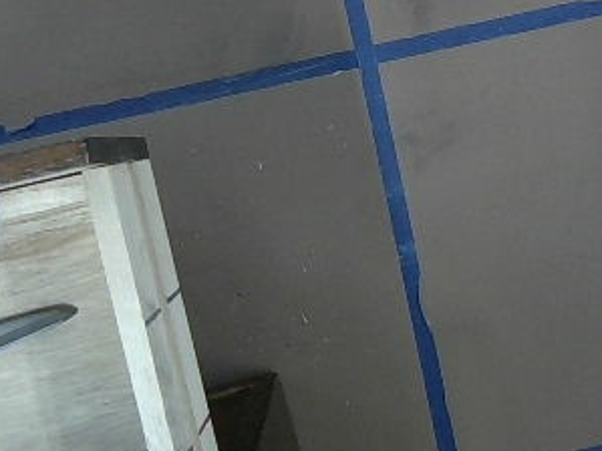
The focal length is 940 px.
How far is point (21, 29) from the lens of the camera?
0.485 meters

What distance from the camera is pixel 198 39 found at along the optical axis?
1.577 ft

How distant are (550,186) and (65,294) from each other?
0.822 ft

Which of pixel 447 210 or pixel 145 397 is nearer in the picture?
pixel 145 397

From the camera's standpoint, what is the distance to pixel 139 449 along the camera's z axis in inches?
15.18

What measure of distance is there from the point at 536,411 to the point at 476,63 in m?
0.192

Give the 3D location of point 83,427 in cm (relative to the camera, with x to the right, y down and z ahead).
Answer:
(-8.5, 7.9, 38.6)

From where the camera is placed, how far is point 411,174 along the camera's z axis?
0.487 meters

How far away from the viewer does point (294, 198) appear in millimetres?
493

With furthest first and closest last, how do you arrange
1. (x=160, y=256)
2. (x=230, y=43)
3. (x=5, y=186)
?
(x=230, y=43) → (x=160, y=256) → (x=5, y=186)

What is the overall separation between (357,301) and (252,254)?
61 millimetres

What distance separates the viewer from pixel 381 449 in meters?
0.515

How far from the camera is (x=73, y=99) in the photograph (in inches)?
19.29

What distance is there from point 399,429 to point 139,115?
0.712 ft

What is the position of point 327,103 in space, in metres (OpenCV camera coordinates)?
(0.014, -0.063, 0.483)

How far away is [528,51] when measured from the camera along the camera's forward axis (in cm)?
47.2

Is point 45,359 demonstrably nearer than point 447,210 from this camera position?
Yes

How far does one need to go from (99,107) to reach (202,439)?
19.8 centimetres

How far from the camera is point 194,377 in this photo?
0.379 metres

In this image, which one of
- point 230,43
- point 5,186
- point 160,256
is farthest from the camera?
point 230,43

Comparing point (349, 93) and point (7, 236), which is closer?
point (7, 236)

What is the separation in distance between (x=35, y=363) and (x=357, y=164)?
0.189m

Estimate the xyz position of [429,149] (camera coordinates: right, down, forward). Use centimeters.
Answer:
(6.7, -3.9, 48.4)
